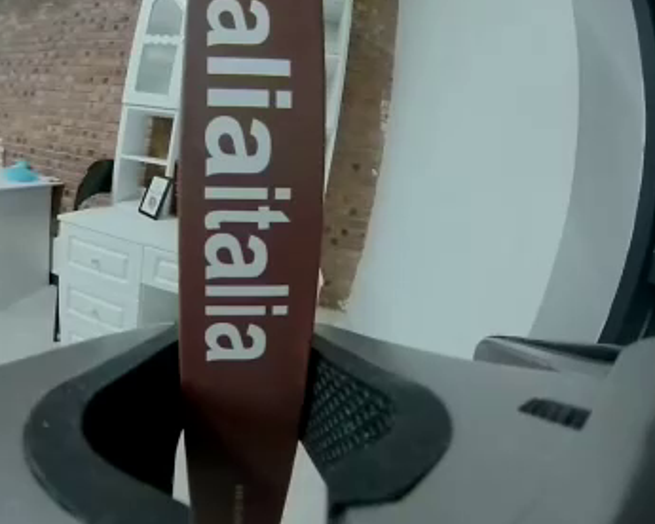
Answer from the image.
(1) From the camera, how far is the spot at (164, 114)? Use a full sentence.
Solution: The spot at (164, 114) has a depth from the camera of 105.4 centimetres.
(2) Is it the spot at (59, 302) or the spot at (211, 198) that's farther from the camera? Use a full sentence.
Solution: Out of the spot at (59, 302) and the spot at (211, 198), the one further from the camera is the spot at (59, 302).
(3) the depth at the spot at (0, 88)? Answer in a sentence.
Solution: The distance from the camera to the spot at (0, 88) comes out to 93.9 centimetres.
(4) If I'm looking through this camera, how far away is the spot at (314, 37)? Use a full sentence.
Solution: The camera sees the spot at (314, 37) at a depth of 6.7 centimetres.
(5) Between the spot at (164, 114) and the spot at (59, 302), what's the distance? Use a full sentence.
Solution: The actual distance between the spot at (164, 114) and the spot at (59, 302) is close to 99.3 centimetres.
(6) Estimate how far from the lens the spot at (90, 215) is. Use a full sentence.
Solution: Relative to the camera, the spot at (90, 215) sits at a depth of 89.5 centimetres.
